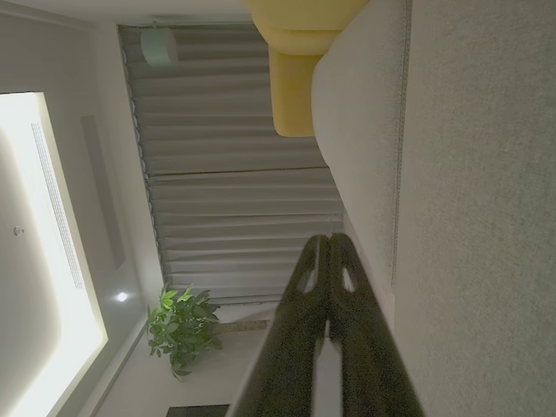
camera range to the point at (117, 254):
403.8 centimeters
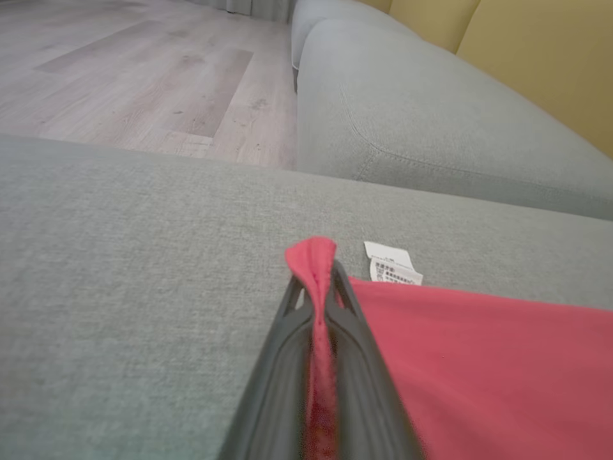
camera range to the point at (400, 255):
16.6 centimeters
